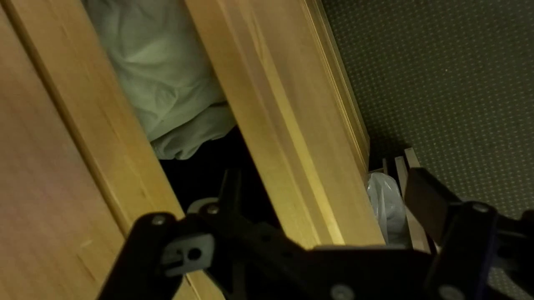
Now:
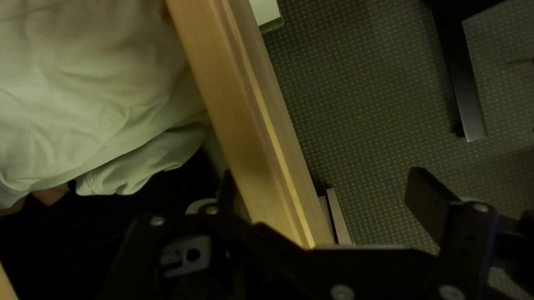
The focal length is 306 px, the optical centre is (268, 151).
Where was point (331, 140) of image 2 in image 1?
[411, 96]
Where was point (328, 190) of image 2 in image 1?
[406, 150]
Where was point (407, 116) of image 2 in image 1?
[506, 65]
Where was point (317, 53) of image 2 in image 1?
[397, 0]
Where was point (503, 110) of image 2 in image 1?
out of view
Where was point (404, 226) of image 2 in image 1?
[494, 189]
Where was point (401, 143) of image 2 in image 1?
[497, 97]
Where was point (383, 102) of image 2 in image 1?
[476, 50]
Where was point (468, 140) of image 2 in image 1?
out of view
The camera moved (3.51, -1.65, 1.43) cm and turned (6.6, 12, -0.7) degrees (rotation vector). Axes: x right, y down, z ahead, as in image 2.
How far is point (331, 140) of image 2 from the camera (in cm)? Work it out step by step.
Same point in image 1: (411, 96)
Lens distortion: small
Without the rotation = (411, 96) rotated by (-6.6, -12, 0.7) degrees = (338, 136)
Parallax in x = 338 - 331 = 7 px, too small to triangulate
Depth ≈ 137.8 cm
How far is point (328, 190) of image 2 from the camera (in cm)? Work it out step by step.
Same point in image 1: (406, 150)
Lens distortion: small
Without the rotation = (406, 150) rotated by (-6.6, -12, 0.7) degrees = (335, 186)
Parallax in x = 335 - 328 = 7 px, too small to triangulate
Depth ≈ 140.7 cm
